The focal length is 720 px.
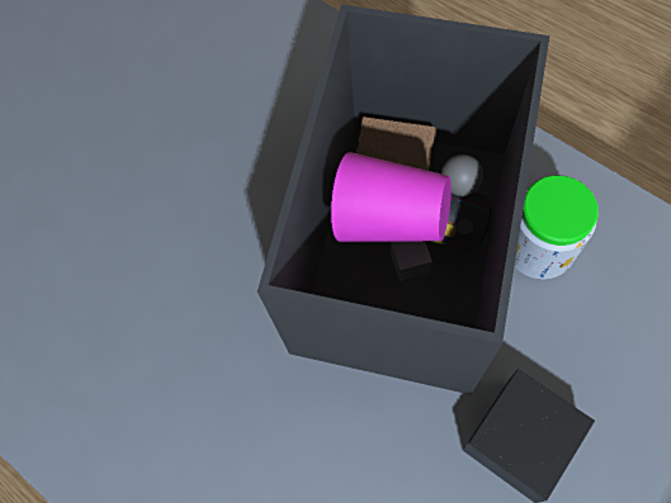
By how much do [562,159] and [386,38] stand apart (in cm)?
28.6

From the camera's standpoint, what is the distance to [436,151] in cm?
87.0

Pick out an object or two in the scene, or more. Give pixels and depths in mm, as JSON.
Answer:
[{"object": "cup", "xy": [388, 202], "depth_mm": 649}, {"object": "ball", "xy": [463, 174], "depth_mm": 717}, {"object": "jar", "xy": [554, 226], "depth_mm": 710}, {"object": "box", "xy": [529, 436], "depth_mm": 690}]

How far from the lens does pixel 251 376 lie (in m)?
0.79

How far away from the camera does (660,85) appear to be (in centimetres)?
161.3

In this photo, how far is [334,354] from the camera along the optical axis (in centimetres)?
73.9

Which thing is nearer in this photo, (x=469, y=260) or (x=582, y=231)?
(x=582, y=231)

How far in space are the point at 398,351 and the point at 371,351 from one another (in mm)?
36

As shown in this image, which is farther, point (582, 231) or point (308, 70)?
point (308, 70)

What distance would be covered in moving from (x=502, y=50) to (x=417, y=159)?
16.7 cm

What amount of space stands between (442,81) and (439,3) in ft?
3.53

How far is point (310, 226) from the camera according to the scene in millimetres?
723

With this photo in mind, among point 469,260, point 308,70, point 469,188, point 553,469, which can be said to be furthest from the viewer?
point 308,70

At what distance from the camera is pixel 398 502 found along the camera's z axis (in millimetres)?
731

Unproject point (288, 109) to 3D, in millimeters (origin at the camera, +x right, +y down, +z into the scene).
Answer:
(-60, -181, 908)

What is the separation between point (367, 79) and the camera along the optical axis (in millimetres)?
785

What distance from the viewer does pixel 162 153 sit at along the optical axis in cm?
89.6

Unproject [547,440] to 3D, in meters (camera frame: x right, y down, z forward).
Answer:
(0.201, 0.179, 0.688)
